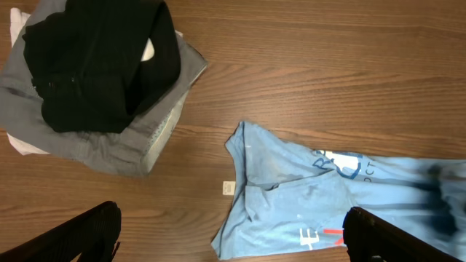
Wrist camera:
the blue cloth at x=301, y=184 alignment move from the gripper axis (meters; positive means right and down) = (0.12, 0.20)
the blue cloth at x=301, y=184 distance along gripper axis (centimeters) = 27
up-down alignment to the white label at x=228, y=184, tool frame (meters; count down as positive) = 0.22
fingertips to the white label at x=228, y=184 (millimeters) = 360
